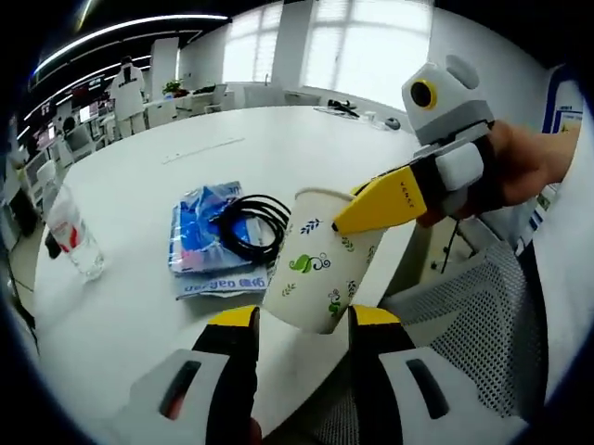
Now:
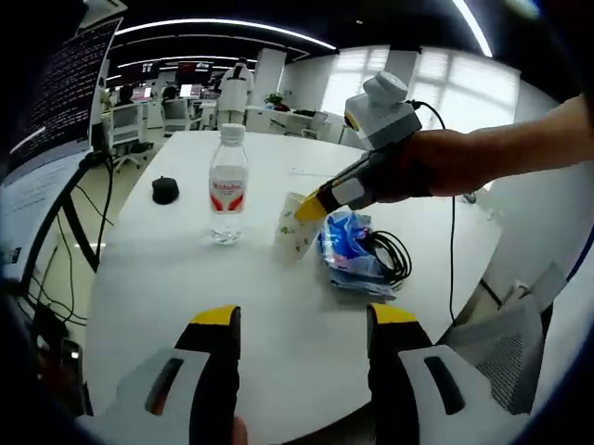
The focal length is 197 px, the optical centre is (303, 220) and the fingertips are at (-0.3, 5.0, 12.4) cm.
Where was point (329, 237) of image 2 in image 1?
[179, 230]
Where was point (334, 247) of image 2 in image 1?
[183, 241]
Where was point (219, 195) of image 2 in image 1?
[59, 238]
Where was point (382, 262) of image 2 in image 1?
[249, 241]
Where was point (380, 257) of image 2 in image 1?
[251, 232]
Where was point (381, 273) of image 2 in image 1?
[246, 257]
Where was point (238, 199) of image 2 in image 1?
[73, 234]
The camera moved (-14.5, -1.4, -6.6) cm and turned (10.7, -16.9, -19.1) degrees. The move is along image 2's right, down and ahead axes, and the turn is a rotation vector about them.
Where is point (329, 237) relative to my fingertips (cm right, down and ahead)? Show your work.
In image 1: (179, 230)
Lens distortion: too large to triangulate
Depth: about 33.6 cm
Right of the camera = (x - centre x) * depth / focal length = (329 - 303) * 33.6 / 197 = 4.4 cm
Down from the camera = (y - centre y) * depth / focal length = (237 - 220) * 33.6 / 197 = 2.9 cm
From the fingertips = (right, down, depth) - fingertips = (4.4, 2.9, 33.6) - (-0.3, 5.0, 12.4) = (4.7, -2.1, 21.2) cm
Would closing now pinch that exact spot? no
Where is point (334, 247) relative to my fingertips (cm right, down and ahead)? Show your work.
In image 1: (183, 241)
Lens distortion: too large to triangulate
Depth: about 32.1 cm
Right of the camera = (x - centre x) * depth / focal length = (334 - 303) * 32.1 / 197 = 5.1 cm
Down from the camera = (y - centre y) * depth / focal length = (247 - 220) * 32.1 / 197 = 4.4 cm
From the fingertips = (right, down, depth) - fingertips = (5.1, 4.4, 32.1) - (-0.3, 5.0, 12.4) = (5.4, -0.6, 19.7) cm
Would closing now pinch that exact spot? no
